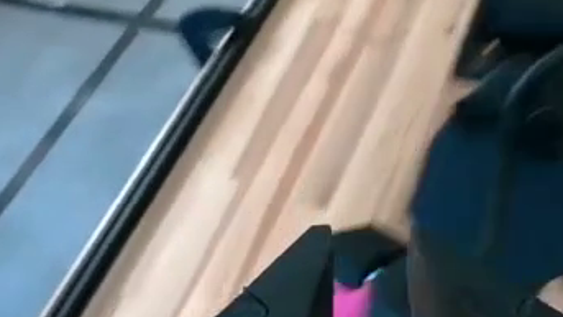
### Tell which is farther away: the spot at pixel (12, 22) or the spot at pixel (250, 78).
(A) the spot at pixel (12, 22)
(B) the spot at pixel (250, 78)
A

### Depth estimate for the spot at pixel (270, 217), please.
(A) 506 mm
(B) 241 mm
A

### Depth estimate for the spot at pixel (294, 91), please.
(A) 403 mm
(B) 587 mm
B

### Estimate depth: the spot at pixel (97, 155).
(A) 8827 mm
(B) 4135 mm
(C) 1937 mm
C

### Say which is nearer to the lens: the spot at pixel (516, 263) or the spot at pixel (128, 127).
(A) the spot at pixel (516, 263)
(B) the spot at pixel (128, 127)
A

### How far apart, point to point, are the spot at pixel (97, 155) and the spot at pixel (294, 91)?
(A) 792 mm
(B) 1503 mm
B

